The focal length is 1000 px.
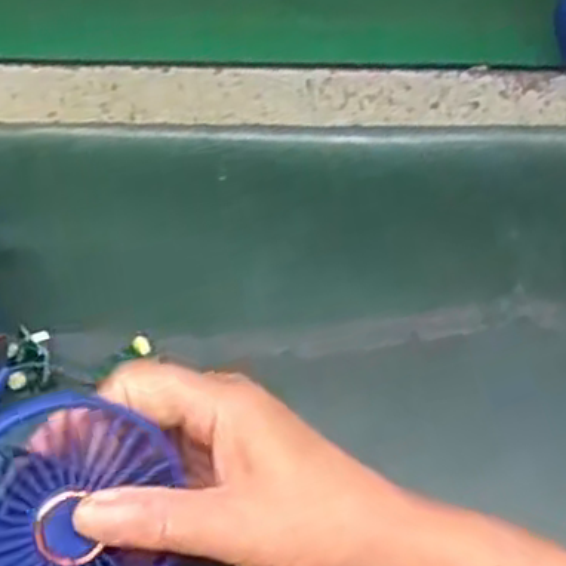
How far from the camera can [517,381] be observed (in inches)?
19.20

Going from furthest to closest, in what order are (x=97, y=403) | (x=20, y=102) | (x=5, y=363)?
(x=20, y=102)
(x=5, y=363)
(x=97, y=403)

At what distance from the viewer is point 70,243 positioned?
0.507 metres

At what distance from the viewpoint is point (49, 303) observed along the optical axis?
0.499 meters

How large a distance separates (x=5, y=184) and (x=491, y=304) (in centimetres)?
25.3

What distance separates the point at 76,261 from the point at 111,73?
11.0 cm

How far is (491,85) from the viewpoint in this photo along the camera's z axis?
0.544 meters

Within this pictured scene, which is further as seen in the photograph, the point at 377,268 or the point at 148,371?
the point at 377,268

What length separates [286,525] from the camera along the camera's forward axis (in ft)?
1.127

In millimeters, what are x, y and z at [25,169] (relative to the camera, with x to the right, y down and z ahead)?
(-132, -58, 519)

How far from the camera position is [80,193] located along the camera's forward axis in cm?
51.6

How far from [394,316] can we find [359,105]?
0.116 meters

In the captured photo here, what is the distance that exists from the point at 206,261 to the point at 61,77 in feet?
0.438

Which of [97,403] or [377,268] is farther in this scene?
[377,268]

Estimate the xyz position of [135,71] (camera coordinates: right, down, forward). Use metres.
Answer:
(-0.079, -0.113, 0.548)

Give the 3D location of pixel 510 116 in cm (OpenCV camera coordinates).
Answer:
(12.0, -8.7, 53.3)

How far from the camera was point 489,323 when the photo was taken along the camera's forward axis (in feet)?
1.631

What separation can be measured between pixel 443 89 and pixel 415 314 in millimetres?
130

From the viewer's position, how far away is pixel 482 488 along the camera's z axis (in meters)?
0.480

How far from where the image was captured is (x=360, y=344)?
0.497 meters

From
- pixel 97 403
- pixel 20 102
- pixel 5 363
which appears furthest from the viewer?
pixel 20 102

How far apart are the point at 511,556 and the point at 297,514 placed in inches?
3.16

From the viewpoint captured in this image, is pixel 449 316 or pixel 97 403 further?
pixel 449 316
